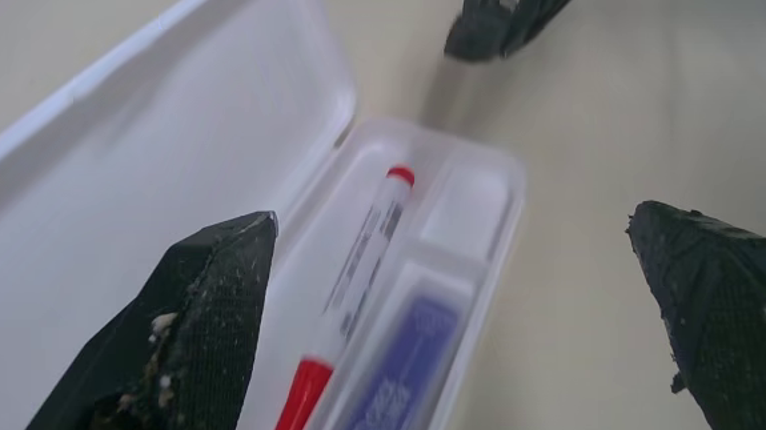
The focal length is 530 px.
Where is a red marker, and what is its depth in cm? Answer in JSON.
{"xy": [341, 312], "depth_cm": 20.8}
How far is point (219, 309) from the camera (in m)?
0.073
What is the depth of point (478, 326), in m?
0.209
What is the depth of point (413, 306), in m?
0.211
